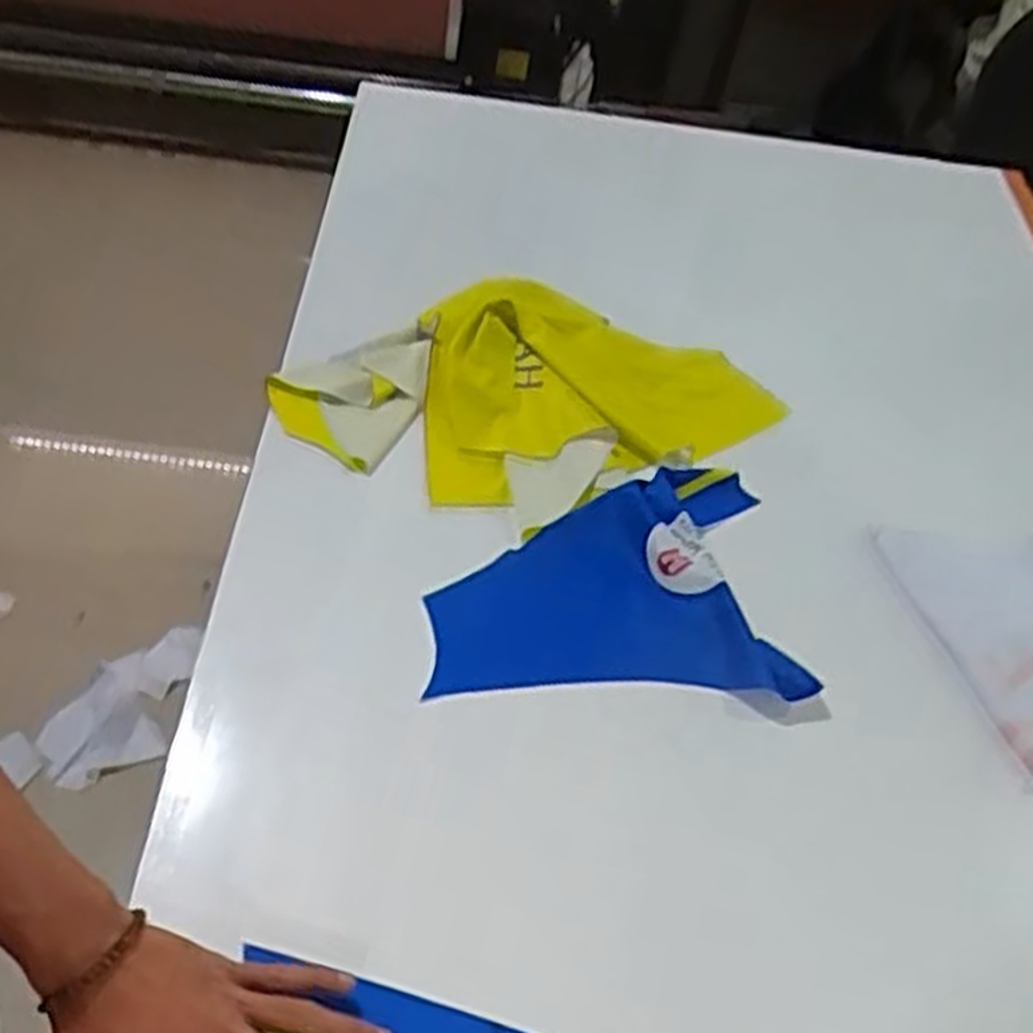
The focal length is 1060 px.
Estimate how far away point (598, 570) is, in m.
0.77
